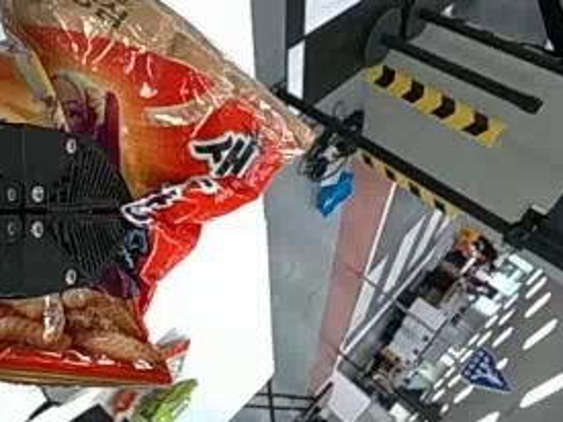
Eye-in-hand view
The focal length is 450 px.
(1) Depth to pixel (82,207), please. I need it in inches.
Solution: 7.9 inches
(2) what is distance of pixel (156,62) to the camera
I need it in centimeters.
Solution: 22.9 centimeters
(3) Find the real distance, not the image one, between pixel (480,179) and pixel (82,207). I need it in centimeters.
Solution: 250.9 centimeters
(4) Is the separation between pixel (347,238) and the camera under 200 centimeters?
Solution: no
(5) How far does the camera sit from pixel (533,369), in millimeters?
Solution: 7730 millimeters
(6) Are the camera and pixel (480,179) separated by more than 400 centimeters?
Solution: no
